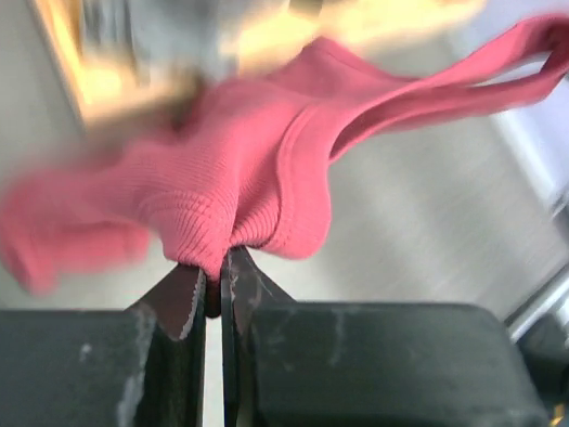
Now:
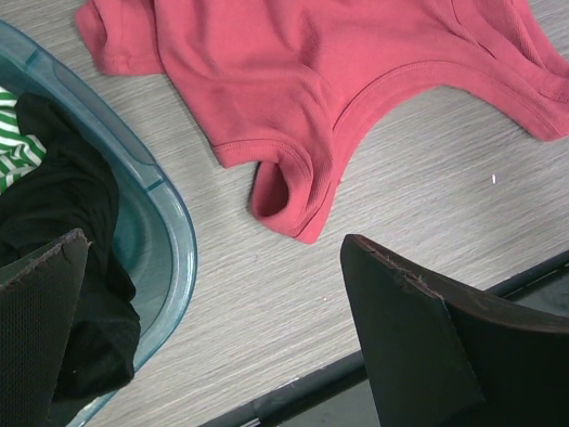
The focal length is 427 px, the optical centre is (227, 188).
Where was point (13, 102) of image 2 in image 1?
out of view
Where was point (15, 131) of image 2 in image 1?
out of view
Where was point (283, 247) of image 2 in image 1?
hidden
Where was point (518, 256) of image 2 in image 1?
hidden
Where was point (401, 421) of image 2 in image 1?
on the gripper
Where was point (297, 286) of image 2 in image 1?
out of view
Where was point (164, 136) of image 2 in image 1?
hidden
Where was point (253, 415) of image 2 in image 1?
out of view
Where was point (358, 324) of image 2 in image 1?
on the gripper
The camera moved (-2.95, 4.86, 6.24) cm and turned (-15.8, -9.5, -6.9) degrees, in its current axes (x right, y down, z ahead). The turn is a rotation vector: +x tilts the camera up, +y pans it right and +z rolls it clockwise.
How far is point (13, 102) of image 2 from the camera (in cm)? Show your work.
Same point in image 1: out of view, so can't triangulate
Depth by eye ≈ 28.1 cm
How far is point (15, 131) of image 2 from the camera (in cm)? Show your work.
Same point in image 1: out of view, so can't triangulate
Depth by eye ≈ 27.9 cm
